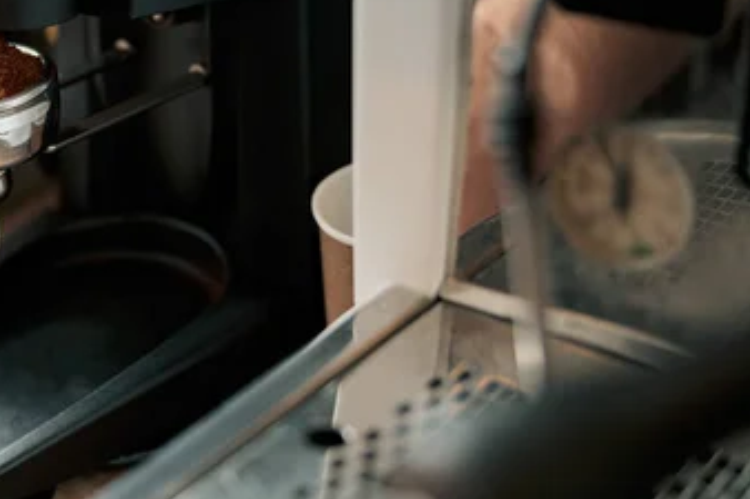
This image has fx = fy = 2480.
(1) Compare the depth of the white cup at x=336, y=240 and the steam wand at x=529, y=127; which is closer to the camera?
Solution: The steam wand
